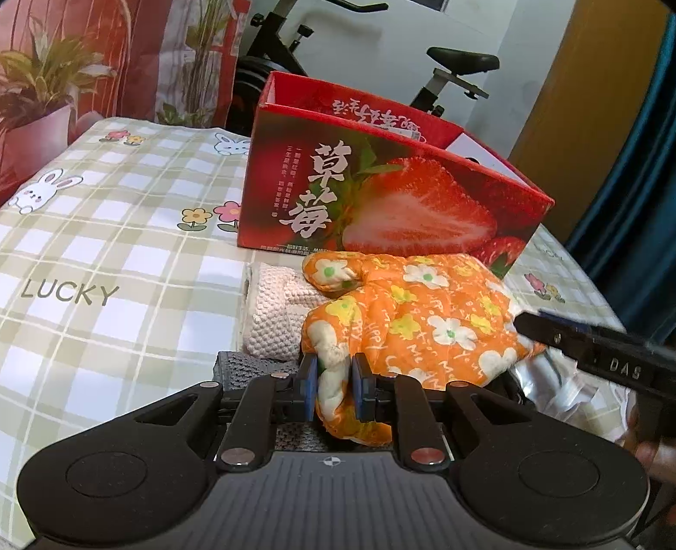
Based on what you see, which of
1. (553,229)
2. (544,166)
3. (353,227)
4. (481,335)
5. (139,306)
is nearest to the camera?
(481,335)

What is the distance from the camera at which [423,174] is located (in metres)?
0.251

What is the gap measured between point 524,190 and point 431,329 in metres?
0.197

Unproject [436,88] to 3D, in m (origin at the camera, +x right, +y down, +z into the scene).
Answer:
(0.330, -0.625, 0.918)

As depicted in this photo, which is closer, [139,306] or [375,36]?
[139,306]

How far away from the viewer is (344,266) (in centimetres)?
21.6

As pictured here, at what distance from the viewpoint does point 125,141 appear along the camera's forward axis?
14.87 inches

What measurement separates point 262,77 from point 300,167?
94.9 centimetres

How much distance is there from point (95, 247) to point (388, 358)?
0.254 m

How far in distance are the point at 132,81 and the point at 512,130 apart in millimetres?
1050

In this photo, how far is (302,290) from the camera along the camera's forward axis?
0.213m

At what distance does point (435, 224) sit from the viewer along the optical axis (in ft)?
0.946

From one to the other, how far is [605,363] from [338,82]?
135.3 cm

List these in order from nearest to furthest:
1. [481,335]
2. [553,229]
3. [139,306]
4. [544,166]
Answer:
[481,335]
[139,306]
[544,166]
[553,229]

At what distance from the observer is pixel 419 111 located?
423 millimetres

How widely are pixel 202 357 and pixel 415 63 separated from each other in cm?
135.3

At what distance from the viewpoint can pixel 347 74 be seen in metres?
1.150

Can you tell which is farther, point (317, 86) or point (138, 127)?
point (138, 127)

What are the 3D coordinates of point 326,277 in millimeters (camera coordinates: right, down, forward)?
(-7, 2, 215)

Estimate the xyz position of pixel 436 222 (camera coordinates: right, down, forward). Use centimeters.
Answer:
(9.1, -4.9, 28.7)

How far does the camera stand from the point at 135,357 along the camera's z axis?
172 mm

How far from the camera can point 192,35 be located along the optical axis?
56.0 centimetres

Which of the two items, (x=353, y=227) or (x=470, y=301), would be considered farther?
(x=353, y=227)
